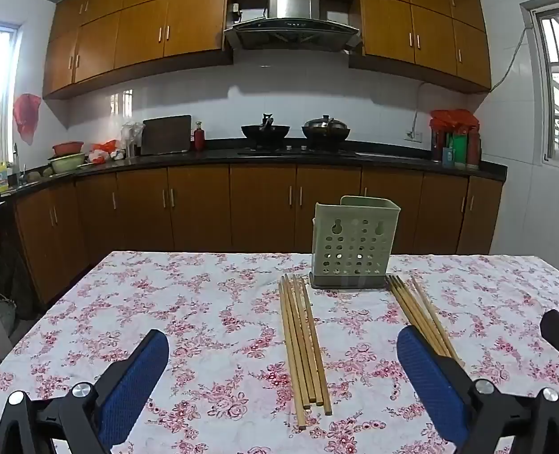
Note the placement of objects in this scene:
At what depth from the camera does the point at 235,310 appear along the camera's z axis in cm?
38.8

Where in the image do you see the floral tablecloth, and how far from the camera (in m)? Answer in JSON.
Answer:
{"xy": [195, 319], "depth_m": 0.360}

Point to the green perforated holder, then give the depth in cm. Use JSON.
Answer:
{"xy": [352, 242], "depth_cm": 42.5}

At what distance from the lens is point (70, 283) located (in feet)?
4.902

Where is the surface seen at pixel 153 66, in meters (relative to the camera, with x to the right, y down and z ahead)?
(-0.922, -1.211, 1.638)

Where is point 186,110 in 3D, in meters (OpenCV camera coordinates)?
(-0.732, -0.938, 1.964)

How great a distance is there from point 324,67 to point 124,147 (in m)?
1.695

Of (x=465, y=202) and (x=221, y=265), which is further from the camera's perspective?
(x=465, y=202)

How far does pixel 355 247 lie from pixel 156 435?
376mm

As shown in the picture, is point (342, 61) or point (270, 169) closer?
point (270, 169)

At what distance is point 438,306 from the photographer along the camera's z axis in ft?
1.284

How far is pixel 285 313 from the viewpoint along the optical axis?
38.3 cm

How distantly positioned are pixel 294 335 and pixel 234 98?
2.002 meters

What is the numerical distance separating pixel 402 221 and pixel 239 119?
1388mm

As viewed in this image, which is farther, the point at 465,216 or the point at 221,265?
the point at 465,216

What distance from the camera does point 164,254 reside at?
565 mm

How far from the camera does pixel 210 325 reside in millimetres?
349

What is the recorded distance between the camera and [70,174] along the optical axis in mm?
1476

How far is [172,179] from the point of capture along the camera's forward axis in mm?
1551
